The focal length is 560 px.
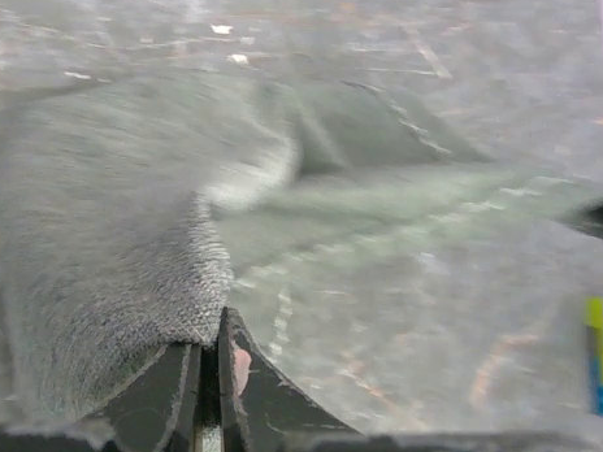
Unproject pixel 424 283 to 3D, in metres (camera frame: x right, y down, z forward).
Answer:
(0.104, 0.051, 0.506)

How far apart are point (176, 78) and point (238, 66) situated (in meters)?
0.056

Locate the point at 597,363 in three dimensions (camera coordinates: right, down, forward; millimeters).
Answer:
(318, 151, 654)

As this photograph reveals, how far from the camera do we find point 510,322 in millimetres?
575

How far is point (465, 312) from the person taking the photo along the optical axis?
53.5 cm

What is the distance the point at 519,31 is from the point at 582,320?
326 mm

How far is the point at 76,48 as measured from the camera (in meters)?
0.339

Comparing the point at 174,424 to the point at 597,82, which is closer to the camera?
the point at 174,424

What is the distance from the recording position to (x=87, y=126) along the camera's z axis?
318 millimetres

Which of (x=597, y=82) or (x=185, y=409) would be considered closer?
(x=185, y=409)

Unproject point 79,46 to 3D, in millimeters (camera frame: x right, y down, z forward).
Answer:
(-139, -113, 341)

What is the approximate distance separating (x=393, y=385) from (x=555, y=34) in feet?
1.620

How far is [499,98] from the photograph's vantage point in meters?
0.626

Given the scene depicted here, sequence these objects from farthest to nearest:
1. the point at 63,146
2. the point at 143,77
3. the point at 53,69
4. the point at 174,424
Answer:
the point at 143,77, the point at 53,69, the point at 63,146, the point at 174,424

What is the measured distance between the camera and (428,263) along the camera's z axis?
0.513 m

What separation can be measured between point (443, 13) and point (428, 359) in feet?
1.107

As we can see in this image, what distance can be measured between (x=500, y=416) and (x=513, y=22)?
16.64 inches

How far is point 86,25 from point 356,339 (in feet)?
0.977

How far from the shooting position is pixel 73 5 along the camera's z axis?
34.2 centimetres

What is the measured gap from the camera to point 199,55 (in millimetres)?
397

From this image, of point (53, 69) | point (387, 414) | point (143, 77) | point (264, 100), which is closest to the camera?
point (53, 69)

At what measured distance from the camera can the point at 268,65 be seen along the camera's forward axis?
17.14 inches

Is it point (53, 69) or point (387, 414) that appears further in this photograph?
point (387, 414)
